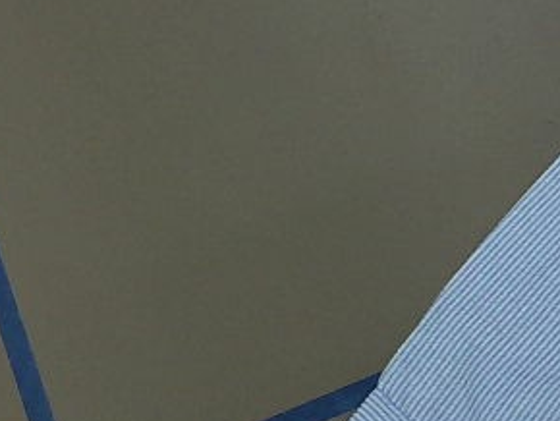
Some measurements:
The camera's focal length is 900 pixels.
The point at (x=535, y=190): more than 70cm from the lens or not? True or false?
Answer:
False
